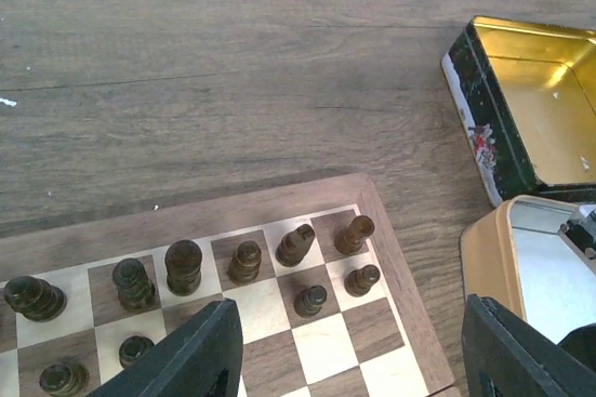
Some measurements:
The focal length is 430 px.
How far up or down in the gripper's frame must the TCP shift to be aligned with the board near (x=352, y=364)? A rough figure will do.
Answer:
12 centimetres down
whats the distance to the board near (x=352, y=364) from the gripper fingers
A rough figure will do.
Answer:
16 centimetres
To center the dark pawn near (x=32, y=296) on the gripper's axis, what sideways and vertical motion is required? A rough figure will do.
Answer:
13 centimetres left / 5 centimetres down
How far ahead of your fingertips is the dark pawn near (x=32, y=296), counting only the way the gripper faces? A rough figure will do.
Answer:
7 centimetres
